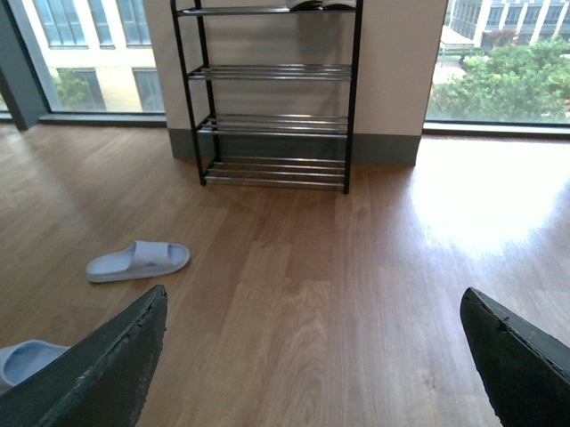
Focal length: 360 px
true distance point (187, 237) to point (181, 210): 150 millimetres.
true distance point (22, 25) to point (345, 224): 1750 millimetres.
true distance point (400, 186) to point (384, 401): 774 millimetres.
lens-to-point (22, 25) distance: 1613 millimetres.
point (187, 237) camera range: 972 millimetres.
deeper of point (181, 210) and point (384, 401): Point (181, 210).
point (80, 182) depth from viewpoint: 1246 millimetres.
nearer the camera, point (345, 224) or point (400, 186): Point (345, 224).
